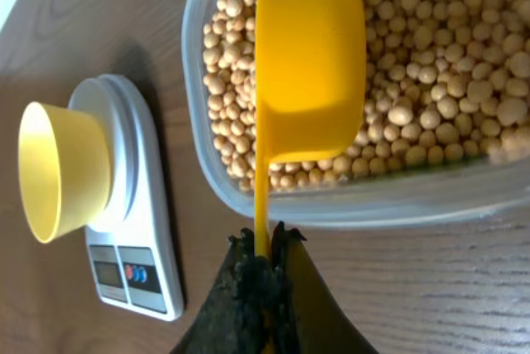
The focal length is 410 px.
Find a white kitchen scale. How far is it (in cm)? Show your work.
Position in the image: (132, 260)
Edges: (102, 75), (141, 314)
Size in pixels = √((141 − 102)² + (314 − 75)²) = 242 px
Physical size ≈ 21.6 cm
Depth = focal length × physical size ÷ size in pixels = 410 × 21.6 ÷ 242 = 36.6 cm
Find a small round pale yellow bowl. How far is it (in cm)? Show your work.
Position in the image: (64, 163)
Edges: (61, 108), (67, 232)
Size in pixels = √((67 − 61)² + (232 − 108)²) = 124 px
Physical size ≈ 9.9 cm
Depth = focal length × physical size ÷ size in pixels = 410 × 9.9 ÷ 124 = 32.7 cm
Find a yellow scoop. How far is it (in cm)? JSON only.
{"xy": [310, 17], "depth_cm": 10.7}
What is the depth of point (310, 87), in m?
0.106
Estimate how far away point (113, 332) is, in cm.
44.6
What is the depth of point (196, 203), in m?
0.323
